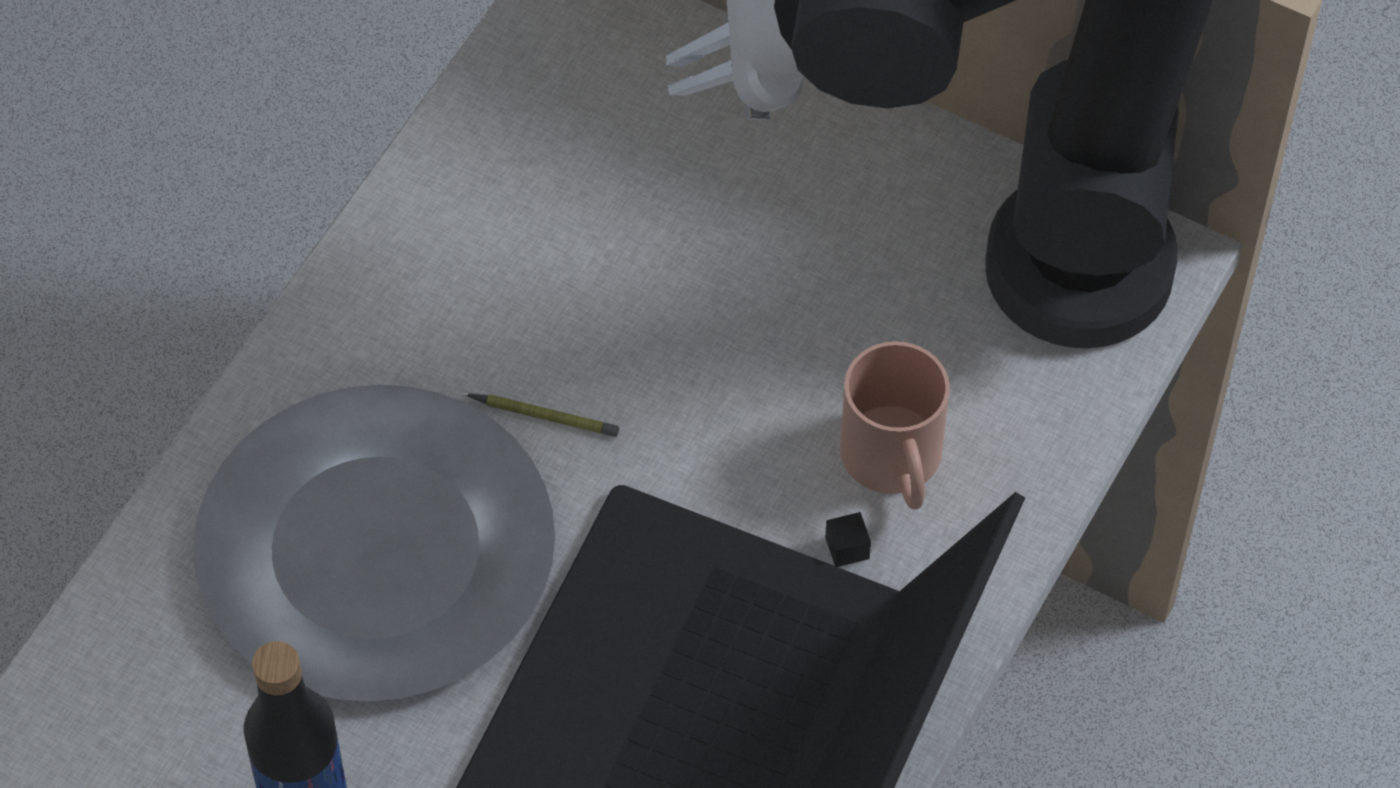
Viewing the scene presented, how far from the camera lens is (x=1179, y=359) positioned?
108.11 inches

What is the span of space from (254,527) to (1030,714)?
887 millimetres

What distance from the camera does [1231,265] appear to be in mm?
2780

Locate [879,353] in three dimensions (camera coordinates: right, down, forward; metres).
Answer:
(0.129, -0.029, 2.637)

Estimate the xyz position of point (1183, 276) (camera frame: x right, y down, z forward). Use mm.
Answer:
(364, -89, 2769)

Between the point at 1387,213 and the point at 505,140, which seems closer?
the point at 505,140

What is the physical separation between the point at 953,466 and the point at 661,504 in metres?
0.22

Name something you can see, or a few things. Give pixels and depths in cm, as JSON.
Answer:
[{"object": "pen", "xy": [546, 414], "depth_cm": 269.4}, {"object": "mug", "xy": [894, 419], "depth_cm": 269.8}]

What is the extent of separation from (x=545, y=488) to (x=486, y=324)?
158mm

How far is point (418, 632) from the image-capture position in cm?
260.4

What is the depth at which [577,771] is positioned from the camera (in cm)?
254.1

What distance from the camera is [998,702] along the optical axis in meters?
3.26

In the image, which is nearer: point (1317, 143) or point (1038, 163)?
point (1038, 163)

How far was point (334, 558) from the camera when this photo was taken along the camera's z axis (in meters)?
2.64

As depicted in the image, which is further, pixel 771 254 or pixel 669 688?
pixel 771 254

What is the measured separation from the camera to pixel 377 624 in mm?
2609

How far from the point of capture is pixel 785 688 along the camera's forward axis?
2.57 meters

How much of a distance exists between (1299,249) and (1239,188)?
800 mm
